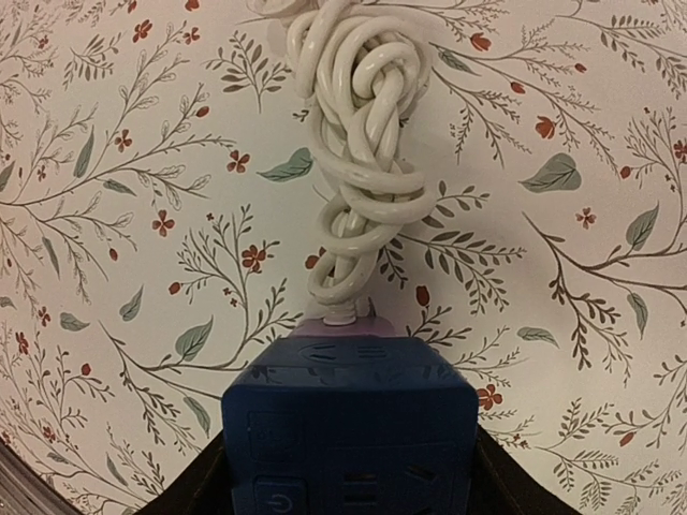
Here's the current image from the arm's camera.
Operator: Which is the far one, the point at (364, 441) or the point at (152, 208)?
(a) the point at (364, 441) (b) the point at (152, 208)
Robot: b
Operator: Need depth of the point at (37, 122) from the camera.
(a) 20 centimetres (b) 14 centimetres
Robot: a
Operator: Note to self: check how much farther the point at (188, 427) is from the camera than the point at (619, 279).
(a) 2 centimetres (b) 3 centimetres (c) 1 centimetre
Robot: b
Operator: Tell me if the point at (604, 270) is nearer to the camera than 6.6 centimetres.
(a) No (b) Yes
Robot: a
